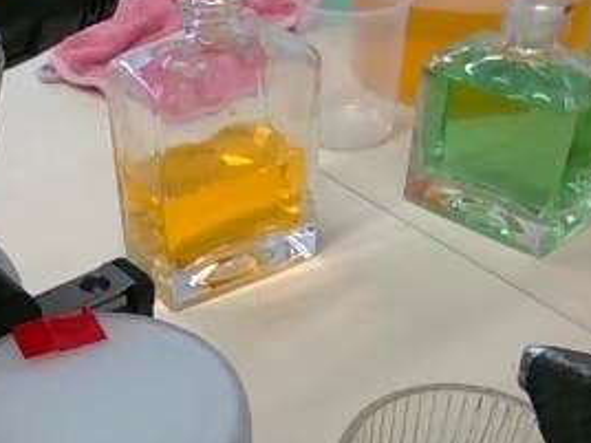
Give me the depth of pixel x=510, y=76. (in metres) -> about 0.473m
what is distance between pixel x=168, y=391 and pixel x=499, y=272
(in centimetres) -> about 38.4cm
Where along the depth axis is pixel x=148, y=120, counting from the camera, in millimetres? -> about 404mm
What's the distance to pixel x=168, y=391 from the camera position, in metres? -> about 0.109m
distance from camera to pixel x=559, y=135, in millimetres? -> about 460mm
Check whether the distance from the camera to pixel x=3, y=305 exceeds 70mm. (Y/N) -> Y
